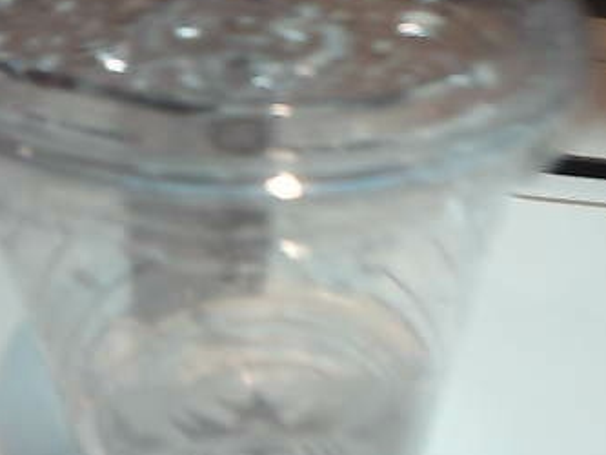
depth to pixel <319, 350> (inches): 8.9
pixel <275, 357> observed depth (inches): 8.8
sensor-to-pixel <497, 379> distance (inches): 8.6
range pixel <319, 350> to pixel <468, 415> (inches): 1.7
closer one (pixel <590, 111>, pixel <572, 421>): pixel <572, 421>
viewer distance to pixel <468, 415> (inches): 8.2
